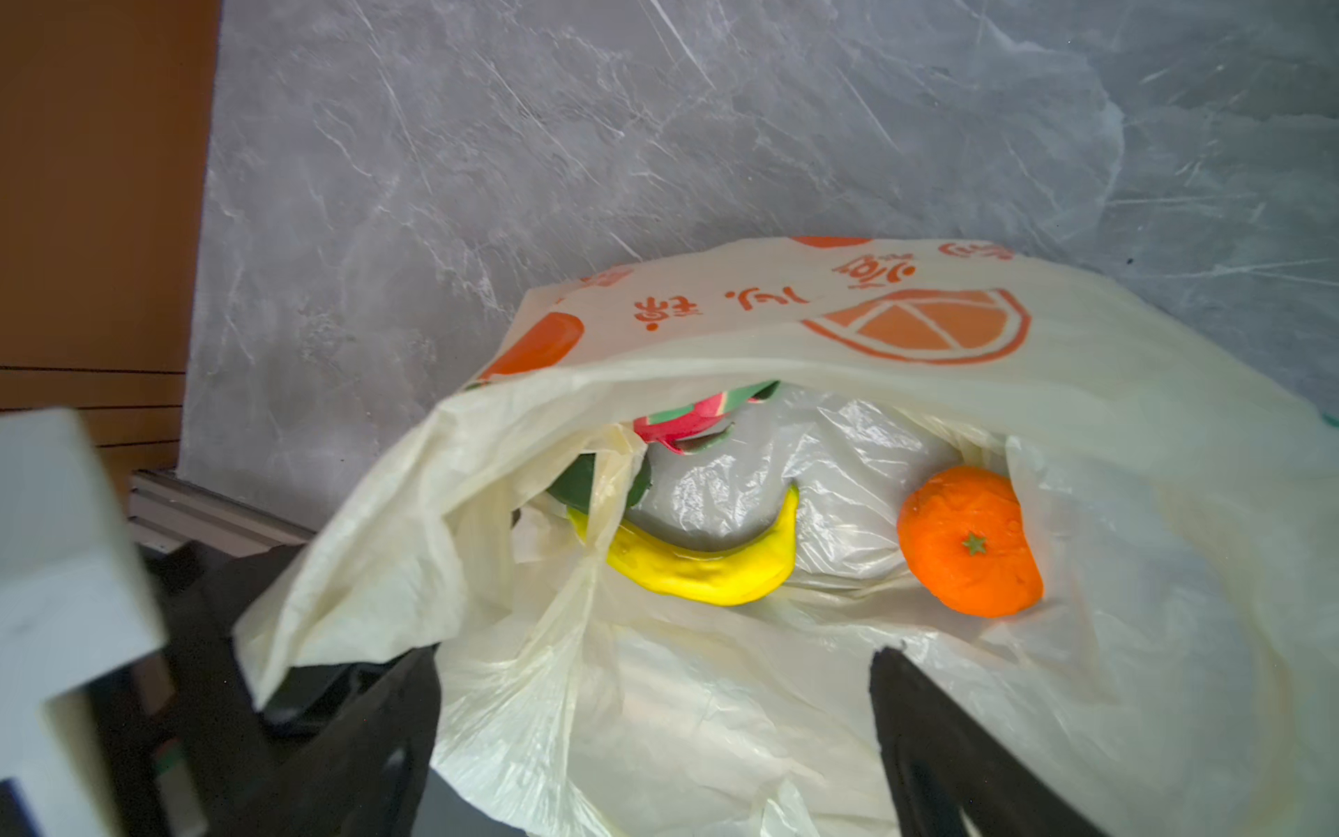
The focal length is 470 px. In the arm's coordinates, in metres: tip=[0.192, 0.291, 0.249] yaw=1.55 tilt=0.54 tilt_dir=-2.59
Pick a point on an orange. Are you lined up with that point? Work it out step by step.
Orange: pixel (959, 521)
Where the gripper would land: (757, 477)
Error right in the picture ≈ 0.106 m
Error up in the picture ≈ -0.009 m
Picture right, in the arm's axes = (cos(yaw), sin(yaw)) = (cos(1.55), sin(1.55)) = (0.021, 1.000)
Picture up, in the arm's axes = (-sin(yaw), cos(yaw)) = (-1.000, 0.021)
Move = error right × picture right + error up × picture up = 0.106 × (0.021, 1.000) + (-0.009) × (-1.000, 0.021) = (0.011, 0.106) m
Target = tip + move = (0.192, 0.291) + (0.011, 0.106) = (0.203, 0.397) m
Distance to move = √(0.011² + 0.106²) = 0.107 m
Lined up (within 0.02 m)? 0.107 ≥ 0.02, so no
